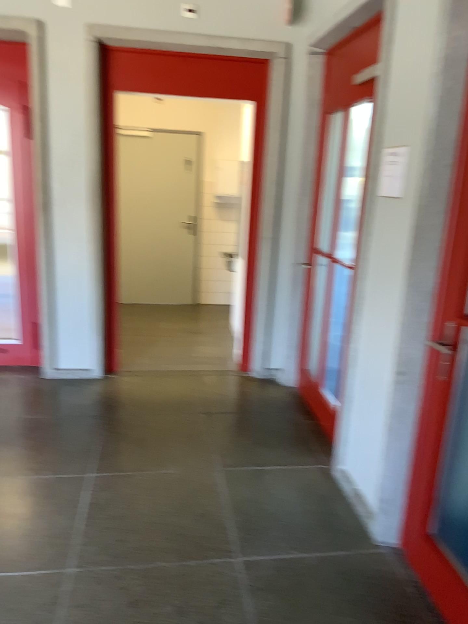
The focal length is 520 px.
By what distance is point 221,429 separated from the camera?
10.7ft

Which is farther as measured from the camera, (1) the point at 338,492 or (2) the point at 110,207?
(2) the point at 110,207

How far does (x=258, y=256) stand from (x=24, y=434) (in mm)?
2075

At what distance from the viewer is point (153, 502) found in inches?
98.4

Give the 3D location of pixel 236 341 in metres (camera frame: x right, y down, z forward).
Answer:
(0.03, 0.32, 4.61)

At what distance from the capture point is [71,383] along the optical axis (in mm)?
3861

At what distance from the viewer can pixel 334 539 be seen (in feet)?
7.55

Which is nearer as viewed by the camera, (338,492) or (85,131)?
(338,492)

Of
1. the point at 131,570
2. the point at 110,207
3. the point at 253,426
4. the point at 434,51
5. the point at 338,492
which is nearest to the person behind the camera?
the point at 434,51

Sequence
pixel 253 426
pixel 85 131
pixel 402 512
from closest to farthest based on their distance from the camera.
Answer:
pixel 402 512 → pixel 253 426 → pixel 85 131

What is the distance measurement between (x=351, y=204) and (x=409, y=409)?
52.8 inches

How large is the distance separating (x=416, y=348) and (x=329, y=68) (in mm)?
2126

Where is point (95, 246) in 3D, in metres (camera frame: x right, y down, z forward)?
(-1.02, -0.43, 3.81)

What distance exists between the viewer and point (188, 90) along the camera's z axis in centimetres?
366

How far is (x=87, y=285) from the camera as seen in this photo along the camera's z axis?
3850 mm

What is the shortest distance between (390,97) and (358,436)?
1.62 metres

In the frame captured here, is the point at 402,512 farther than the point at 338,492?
No

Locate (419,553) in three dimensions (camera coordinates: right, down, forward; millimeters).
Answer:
(751, 1001, 2086)

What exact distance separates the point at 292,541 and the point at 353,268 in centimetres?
143

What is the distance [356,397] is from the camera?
2660 mm

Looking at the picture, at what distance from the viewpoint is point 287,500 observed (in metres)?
2.57

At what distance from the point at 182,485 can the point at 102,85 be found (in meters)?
2.71

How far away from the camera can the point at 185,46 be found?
353cm
